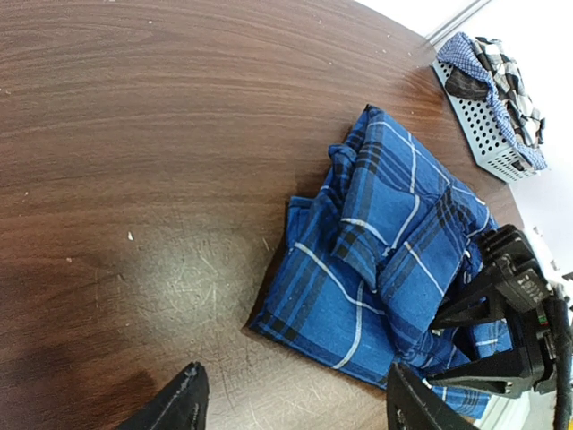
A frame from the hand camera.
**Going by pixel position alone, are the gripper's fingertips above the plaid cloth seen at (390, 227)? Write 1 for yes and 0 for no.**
0

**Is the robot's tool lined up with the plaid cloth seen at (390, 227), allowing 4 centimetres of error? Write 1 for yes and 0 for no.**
0

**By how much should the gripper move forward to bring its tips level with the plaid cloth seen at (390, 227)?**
11.2 centimetres

